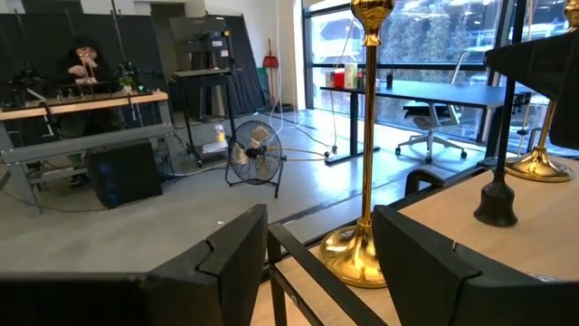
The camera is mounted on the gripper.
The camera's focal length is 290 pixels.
Point x=46, y=135 appears at a camera distance of 2.28m.
Point x=213, y=215 has a depth from the camera of 2.21m.
In this image, the depth of point x=473, y=23 is roughly 3.02m.
In this image, the depth of point x=469, y=135 is roughly 3.13m.
Looking through the camera, point x=77, y=31 is about 3.69m away.
